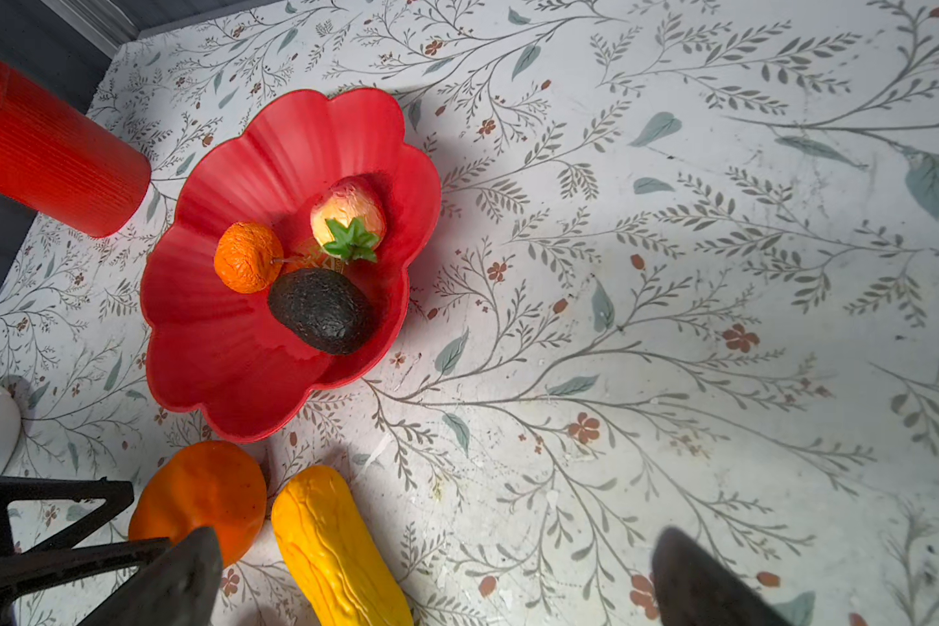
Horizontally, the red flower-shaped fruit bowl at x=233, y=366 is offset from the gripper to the left.
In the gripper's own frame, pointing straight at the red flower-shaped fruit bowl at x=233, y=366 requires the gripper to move down.
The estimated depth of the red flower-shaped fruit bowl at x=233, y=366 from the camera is 33.1 centimeters.
